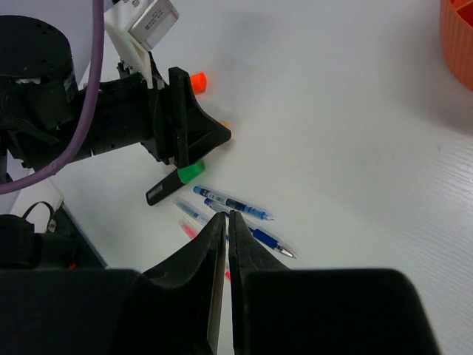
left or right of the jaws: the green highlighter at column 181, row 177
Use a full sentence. To grasp the green highlighter at column 181, row 177, the jaws have to slide left.
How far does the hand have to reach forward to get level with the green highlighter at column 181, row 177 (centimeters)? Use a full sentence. Only counting the approach direction, the green highlighter at column 181, row 177 is forward of the fingertip plane by 17.3 centimetres.
